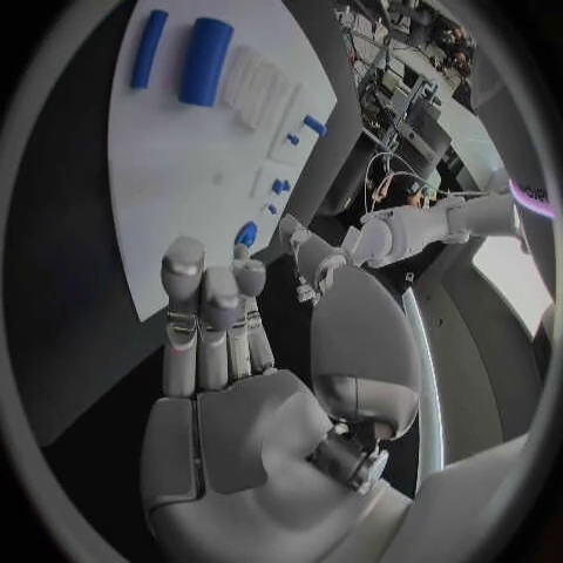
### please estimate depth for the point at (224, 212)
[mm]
The depth is 242 millimeters.

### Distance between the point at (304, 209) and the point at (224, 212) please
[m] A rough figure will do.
Around 0.42 meters, point to point.

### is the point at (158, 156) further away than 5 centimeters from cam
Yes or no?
yes

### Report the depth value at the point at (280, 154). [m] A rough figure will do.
Roughly 0.25 meters.

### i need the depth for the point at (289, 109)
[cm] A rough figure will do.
Roughly 18 centimeters from the viewpoint.

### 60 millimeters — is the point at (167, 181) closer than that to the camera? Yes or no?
no

